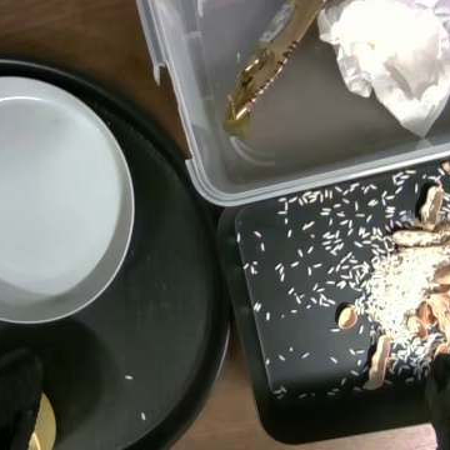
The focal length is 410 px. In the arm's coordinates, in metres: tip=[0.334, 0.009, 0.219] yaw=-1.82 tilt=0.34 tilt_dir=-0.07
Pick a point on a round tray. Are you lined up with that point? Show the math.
Round tray: pixel (148, 336)
Where the gripper would land: (250, 240)
Gap right in the picture ≈ -0.083 m
Gap up in the picture ≈ -0.081 m
Picture right, in the arm's axes = (cos(yaw), sin(yaw)) = (cos(-1.82), sin(-1.82)) = (-0.247, -0.969)
Picture up, in the arm's axes = (-sin(yaw), cos(yaw)) = (0.969, -0.247)
Move = gap right × picture right + gap up × picture up = -0.083 × (-0.247, -0.969) + (-0.081) × (0.969, -0.247) = (-0.058, 0.100) m
Goal = tip + move = (0.334, 0.009) + (-0.058, 0.100) = (0.276, 0.109) m
Length of the move = √((-0.058)² + 0.100²) = 0.116 m
Lined up (within 0.02 m)? 0.116 ≥ 0.02, so no
